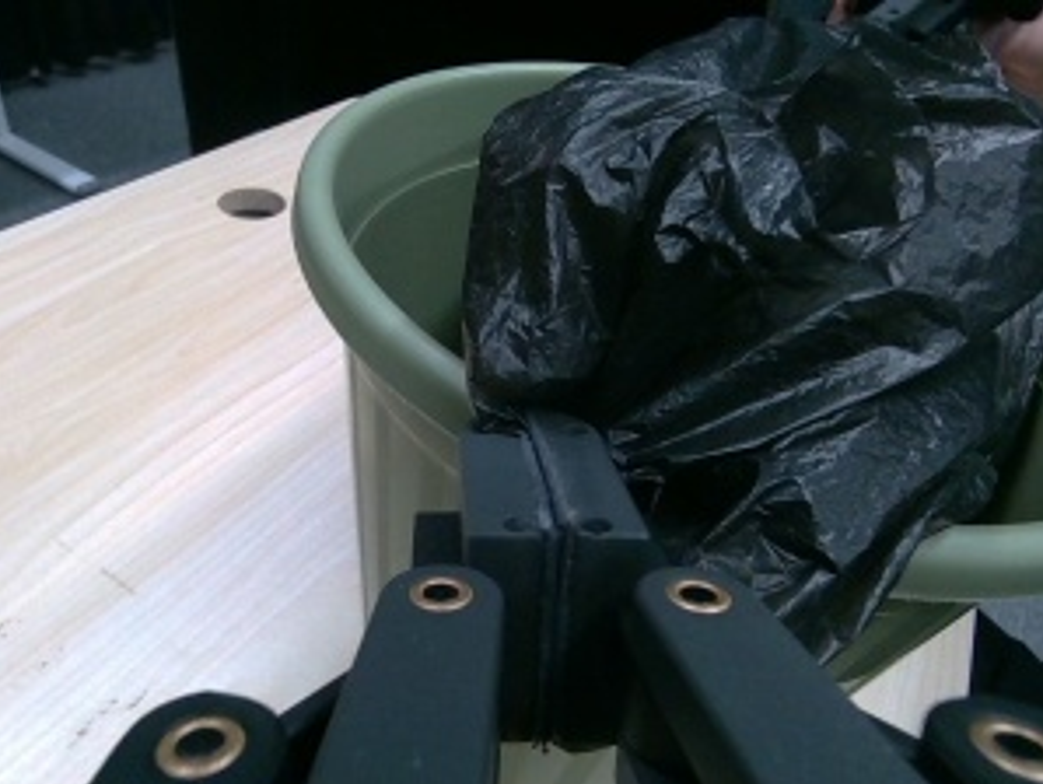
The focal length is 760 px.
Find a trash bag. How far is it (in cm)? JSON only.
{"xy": [785, 218], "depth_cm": 10.9}
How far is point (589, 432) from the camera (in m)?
0.10
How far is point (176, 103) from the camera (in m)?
2.31
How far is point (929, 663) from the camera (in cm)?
33.9
